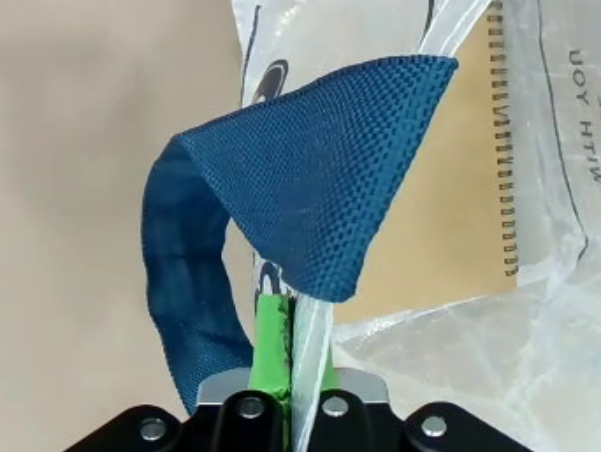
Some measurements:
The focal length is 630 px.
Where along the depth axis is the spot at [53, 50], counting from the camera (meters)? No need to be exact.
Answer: Approximately 0.34 metres.
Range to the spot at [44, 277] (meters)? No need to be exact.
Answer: Approximately 0.36 metres.
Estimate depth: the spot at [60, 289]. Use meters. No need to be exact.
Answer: Approximately 0.36 metres.
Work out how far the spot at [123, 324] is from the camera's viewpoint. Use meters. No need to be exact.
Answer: Approximately 0.37 metres.
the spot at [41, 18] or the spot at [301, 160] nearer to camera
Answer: The spot at [301, 160].
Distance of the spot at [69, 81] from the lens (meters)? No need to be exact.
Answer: Approximately 0.35 metres.
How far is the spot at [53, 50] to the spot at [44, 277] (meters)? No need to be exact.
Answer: Approximately 0.13 metres.
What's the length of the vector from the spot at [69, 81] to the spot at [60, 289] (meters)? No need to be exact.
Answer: Approximately 0.12 metres.
